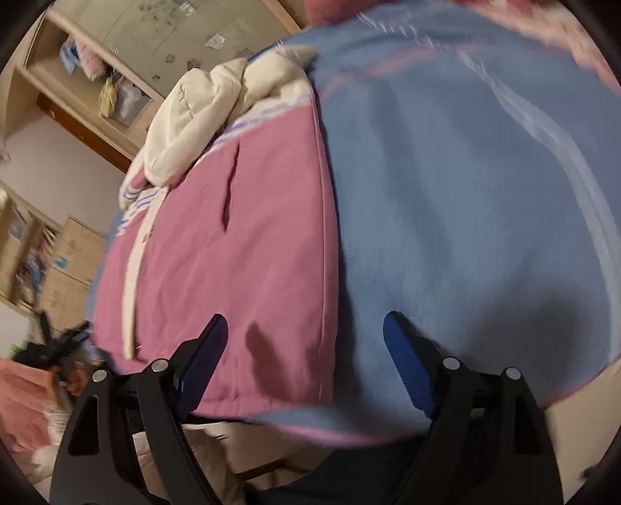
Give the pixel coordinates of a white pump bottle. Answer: I'd need a view that shows the white pump bottle, and this one doesn't.
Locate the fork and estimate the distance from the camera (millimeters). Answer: I don't see a fork.
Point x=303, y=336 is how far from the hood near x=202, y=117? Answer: 345 millimetres
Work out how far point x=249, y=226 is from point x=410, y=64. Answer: 245 millimetres
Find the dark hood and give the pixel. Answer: I can't spot any dark hood.
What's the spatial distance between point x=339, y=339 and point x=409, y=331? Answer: 39 millimetres
